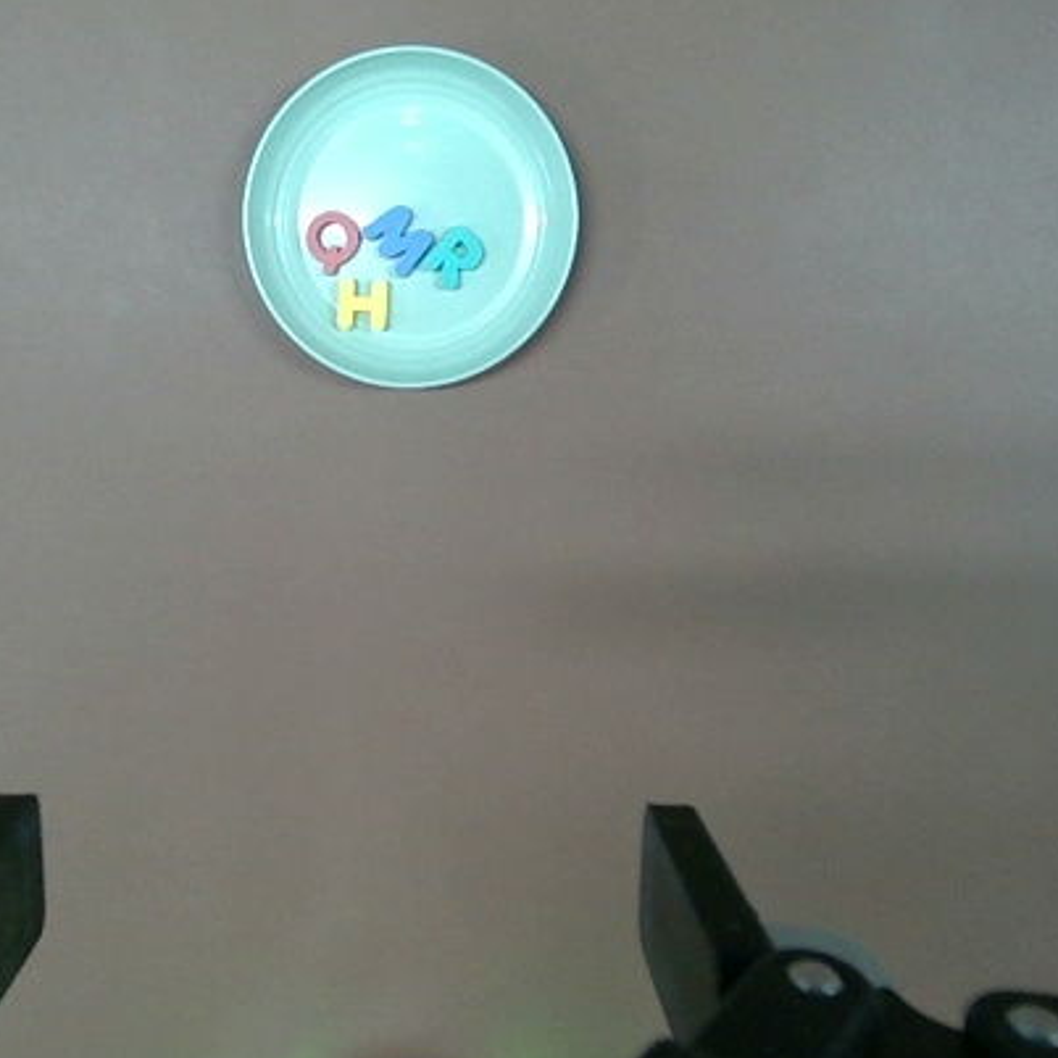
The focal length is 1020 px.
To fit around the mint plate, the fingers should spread 201 mm.
